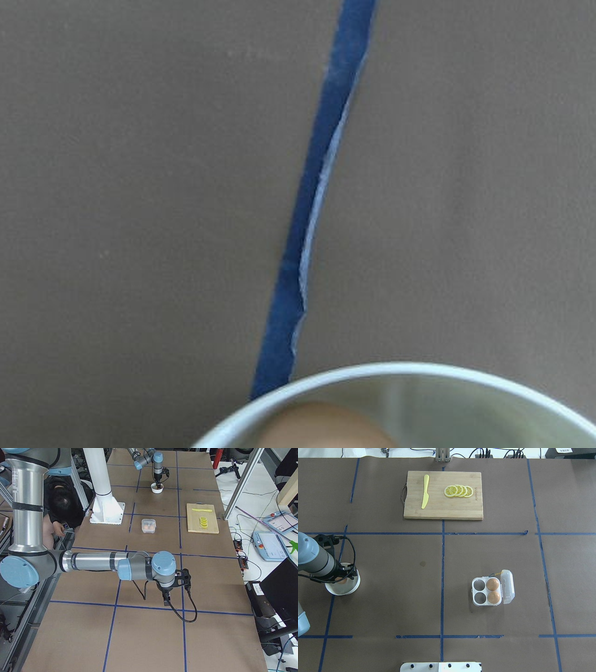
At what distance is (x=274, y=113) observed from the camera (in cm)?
17.2

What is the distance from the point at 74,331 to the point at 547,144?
143mm

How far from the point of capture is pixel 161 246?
0.175 meters

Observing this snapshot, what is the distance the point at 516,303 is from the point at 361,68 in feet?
0.256

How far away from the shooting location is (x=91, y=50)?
7.04 inches

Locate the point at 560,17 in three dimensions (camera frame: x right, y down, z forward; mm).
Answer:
(72, -57, 162)

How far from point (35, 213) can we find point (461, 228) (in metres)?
0.122

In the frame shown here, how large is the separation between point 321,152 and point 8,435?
0.121 m

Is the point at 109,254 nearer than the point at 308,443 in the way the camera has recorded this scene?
No

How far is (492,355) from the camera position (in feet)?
0.535

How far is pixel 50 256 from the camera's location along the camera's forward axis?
0.588 ft

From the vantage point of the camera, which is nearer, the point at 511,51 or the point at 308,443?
the point at 308,443

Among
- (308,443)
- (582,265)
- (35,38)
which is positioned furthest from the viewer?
(35,38)

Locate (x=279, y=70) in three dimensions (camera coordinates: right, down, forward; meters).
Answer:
(-0.005, -0.044, 0.172)

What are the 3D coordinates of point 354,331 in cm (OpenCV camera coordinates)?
(1.6, 3.0, 16.8)

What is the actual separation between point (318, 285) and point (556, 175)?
72 millimetres

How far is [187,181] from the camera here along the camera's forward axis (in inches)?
6.87

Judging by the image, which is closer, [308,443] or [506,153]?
[308,443]

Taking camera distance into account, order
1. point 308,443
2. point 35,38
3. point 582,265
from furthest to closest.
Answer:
point 35,38, point 582,265, point 308,443

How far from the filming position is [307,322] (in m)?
0.169

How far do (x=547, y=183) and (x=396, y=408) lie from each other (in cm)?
7.3

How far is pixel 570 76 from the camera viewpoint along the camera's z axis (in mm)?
162

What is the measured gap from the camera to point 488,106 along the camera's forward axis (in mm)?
164
